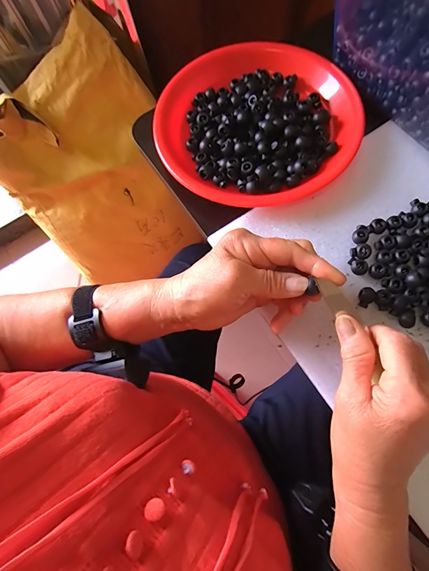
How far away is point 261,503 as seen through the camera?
28.1 centimetres

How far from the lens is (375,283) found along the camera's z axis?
306mm

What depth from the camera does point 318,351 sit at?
0.295m

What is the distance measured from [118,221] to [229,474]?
72.0 cm

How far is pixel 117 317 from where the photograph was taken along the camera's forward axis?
0.970 ft

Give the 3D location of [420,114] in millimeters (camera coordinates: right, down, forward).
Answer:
(216, -180, 324)

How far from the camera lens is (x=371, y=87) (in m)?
0.363

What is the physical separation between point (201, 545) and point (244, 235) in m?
0.219

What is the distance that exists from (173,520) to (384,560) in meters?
0.148

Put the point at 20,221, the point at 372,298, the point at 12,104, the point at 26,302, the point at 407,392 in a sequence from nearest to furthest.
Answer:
1. the point at 407,392
2. the point at 372,298
3. the point at 26,302
4. the point at 12,104
5. the point at 20,221

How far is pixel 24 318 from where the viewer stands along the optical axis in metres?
0.317

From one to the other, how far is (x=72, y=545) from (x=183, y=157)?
1.128 feet

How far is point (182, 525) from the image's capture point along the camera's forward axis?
209 millimetres

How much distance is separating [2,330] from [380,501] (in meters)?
0.346

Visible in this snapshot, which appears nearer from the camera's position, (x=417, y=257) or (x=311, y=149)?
(x=417, y=257)

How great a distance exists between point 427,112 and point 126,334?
374 mm

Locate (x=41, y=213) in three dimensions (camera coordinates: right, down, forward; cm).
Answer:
(-43.9, -18.3, 84.5)

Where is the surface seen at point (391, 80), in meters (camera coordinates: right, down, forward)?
(0.189, -0.219, 0.332)

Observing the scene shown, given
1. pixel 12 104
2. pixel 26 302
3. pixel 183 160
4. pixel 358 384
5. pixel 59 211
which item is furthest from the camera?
pixel 59 211

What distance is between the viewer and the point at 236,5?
0.764 metres

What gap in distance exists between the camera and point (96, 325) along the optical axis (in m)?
0.300

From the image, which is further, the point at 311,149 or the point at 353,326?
the point at 311,149

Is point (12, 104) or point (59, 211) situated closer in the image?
point (12, 104)
